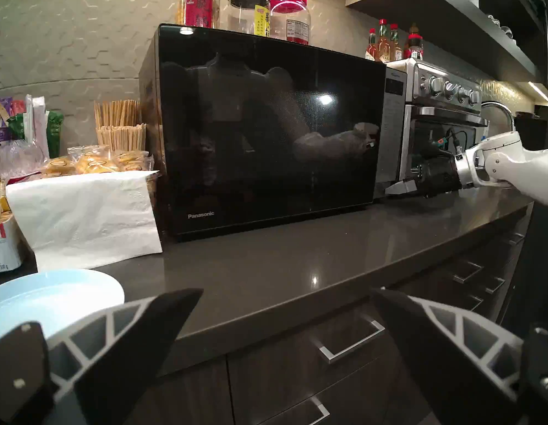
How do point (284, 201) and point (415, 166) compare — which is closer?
point (284, 201)

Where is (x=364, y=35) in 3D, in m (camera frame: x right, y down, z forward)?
(0.341, -0.676, 0.948)

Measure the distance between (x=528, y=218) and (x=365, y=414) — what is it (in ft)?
2.61

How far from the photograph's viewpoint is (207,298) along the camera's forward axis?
278 millimetres

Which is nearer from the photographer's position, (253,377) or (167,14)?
(253,377)

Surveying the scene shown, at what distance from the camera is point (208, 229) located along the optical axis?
429mm

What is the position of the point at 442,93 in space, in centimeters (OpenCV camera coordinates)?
(43.3, -31.0, 63.2)

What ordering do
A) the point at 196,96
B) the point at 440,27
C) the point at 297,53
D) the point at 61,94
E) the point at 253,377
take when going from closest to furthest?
the point at 253,377 < the point at 196,96 < the point at 297,53 < the point at 61,94 < the point at 440,27

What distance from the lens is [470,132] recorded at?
0.74 metres

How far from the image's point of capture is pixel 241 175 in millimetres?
428

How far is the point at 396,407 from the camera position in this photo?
570 mm

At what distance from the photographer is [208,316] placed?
0.827 ft

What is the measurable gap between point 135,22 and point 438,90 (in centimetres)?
78.0

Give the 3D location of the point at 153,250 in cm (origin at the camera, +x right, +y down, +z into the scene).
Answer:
(-16.9, 5.3, 37.0)

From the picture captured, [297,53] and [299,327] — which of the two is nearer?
[299,327]

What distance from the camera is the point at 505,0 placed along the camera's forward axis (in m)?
1.04

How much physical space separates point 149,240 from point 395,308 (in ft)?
1.15

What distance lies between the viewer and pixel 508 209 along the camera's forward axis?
2.028ft

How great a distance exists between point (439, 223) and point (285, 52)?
428 millimetres

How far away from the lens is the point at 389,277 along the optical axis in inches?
14.15

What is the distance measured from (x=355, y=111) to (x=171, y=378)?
51.6 centimetres

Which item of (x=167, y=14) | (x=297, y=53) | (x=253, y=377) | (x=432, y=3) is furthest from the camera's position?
(x=432, y=3)

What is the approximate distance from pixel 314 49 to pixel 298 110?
105 millimetres
